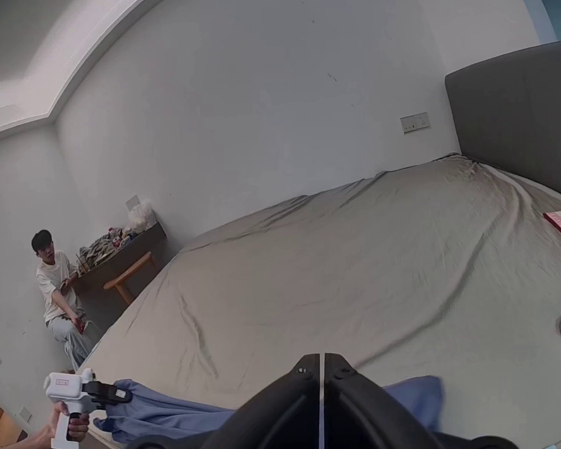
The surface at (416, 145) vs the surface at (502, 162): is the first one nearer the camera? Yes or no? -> No
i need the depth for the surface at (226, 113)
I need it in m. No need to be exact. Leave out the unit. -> 1.5
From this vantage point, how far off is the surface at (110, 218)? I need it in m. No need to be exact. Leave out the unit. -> 2.1
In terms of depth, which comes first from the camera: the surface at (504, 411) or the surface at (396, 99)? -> surface at (504, 411)
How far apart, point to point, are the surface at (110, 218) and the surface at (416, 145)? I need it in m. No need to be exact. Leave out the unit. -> 2.6
